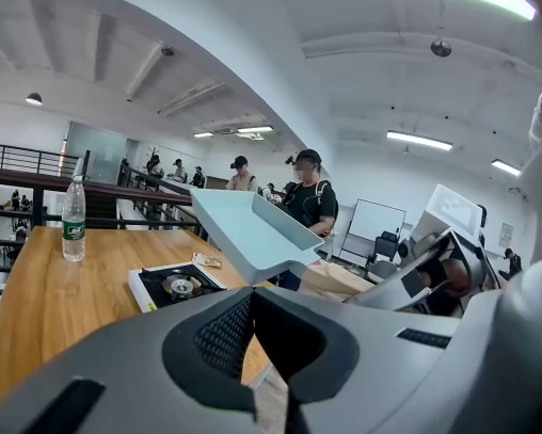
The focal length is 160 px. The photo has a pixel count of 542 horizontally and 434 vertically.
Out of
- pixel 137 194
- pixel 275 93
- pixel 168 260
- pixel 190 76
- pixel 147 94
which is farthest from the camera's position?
pixel 147 94

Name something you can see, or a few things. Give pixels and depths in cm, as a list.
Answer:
- pan (254, 231): 29.8 cm
- stove (174, 284): 41.9 cm

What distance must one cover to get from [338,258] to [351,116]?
133.75 inches

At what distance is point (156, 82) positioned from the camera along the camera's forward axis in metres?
2.794

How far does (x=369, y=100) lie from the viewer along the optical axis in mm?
2412

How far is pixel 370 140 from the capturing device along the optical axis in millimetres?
3613

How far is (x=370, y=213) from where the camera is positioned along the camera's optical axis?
368.3 cm

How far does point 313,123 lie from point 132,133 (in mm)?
5487

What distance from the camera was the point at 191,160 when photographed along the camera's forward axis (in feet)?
18.539

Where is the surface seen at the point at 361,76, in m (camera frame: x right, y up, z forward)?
(1.518, 2.203, 1.920)

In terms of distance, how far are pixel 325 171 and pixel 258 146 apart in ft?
8.798

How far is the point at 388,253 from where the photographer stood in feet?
9.645

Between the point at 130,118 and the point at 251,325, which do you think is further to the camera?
the point at 130,118

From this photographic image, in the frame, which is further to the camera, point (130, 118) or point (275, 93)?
point (130, 118)

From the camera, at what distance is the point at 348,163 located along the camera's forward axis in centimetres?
401.1

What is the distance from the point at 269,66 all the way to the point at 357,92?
6.270ft

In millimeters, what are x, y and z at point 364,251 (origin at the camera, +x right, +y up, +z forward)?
(2314, -849, 3758)

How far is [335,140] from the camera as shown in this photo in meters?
3.887
